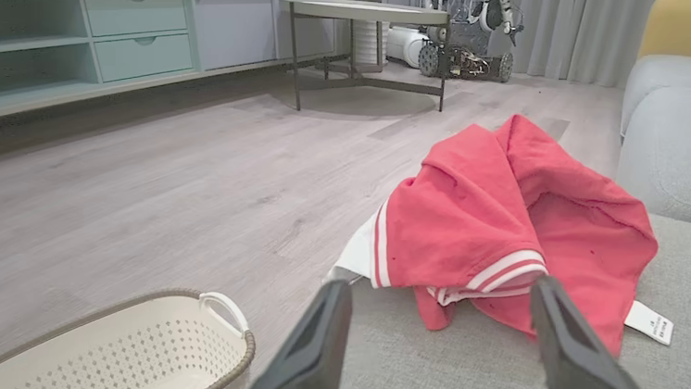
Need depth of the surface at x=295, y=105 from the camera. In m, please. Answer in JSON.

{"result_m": 2.37}

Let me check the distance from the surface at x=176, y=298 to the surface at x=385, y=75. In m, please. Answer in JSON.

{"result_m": 2.74}

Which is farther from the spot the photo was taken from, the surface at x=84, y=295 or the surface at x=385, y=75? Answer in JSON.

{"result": "surface at x=385, y=75"}

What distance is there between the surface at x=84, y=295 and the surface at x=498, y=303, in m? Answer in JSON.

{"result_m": 0.92}

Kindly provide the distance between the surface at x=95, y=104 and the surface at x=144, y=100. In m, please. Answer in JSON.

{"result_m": 0.20}

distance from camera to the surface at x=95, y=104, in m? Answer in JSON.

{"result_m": 2.31}

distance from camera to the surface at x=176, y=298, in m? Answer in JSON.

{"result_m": 0.71}

